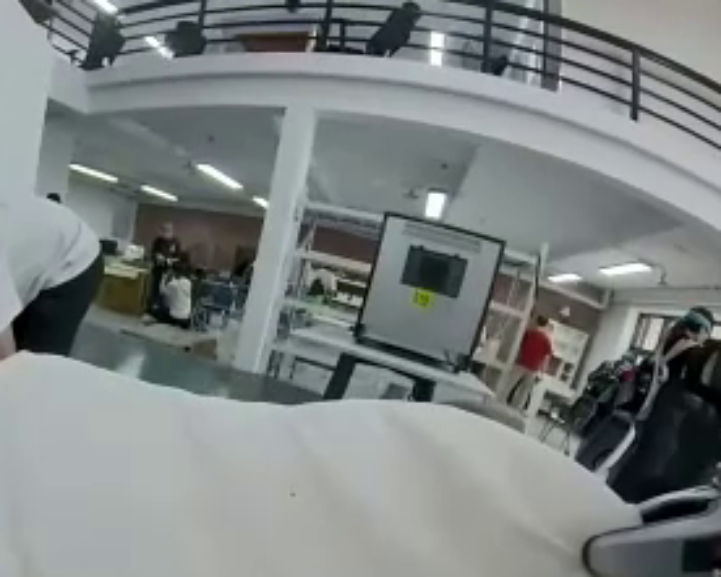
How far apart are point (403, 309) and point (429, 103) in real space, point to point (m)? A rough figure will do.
Straight line: 2.37m.

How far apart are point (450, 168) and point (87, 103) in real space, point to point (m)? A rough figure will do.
Straight line: 3.92m.

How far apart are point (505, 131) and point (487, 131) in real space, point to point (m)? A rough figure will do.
Straight line: 0.14m.

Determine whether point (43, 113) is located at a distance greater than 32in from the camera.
yes

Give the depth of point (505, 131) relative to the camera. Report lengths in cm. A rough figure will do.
It's roughly 324cm from the lens.

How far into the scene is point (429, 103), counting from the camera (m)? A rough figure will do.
3.28m or so.

